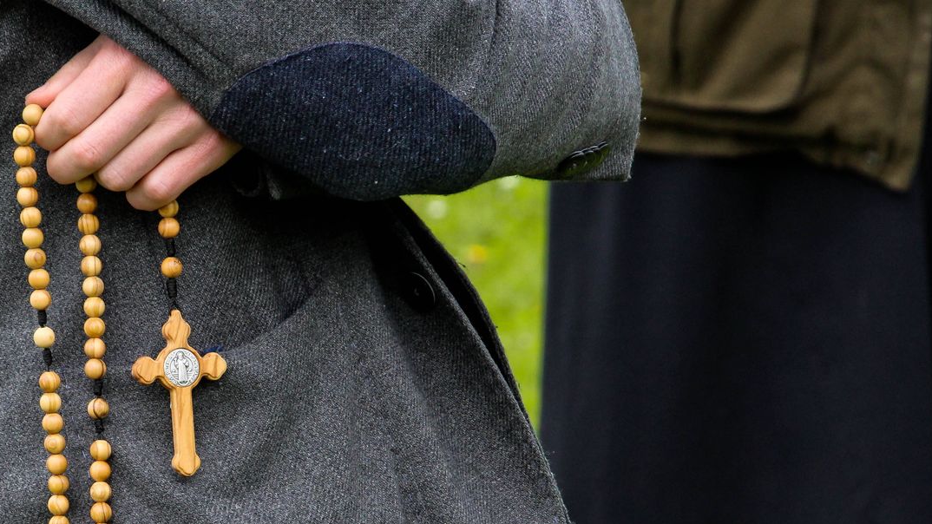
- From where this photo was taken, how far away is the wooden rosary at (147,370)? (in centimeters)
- Close to 91.5 centimeters.
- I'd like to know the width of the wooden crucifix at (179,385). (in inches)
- That'd be about 1.5 inches.
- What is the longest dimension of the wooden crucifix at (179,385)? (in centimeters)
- It comes to about 7.0 centimeters.
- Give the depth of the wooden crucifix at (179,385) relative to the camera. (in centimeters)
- About 91.5 centimeters.
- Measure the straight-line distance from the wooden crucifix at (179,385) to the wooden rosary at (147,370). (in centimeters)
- approx 1.5 centimeters
